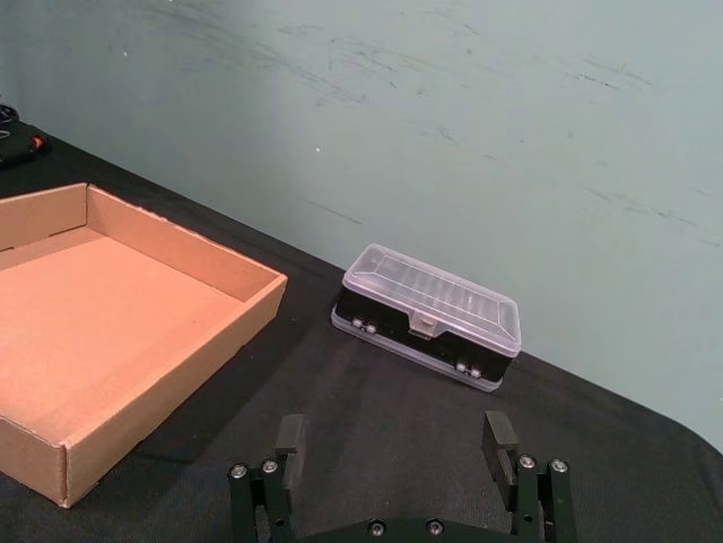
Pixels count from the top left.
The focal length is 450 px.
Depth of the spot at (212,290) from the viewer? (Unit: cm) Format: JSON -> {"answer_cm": 37.3}
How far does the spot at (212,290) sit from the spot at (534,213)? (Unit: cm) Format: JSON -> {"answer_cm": 48.2}
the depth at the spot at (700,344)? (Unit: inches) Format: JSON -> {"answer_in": 25.0}
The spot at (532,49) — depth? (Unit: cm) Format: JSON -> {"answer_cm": 58.1}
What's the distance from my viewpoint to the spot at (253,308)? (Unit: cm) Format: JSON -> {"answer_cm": 31.1}
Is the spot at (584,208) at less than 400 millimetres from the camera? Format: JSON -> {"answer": false}
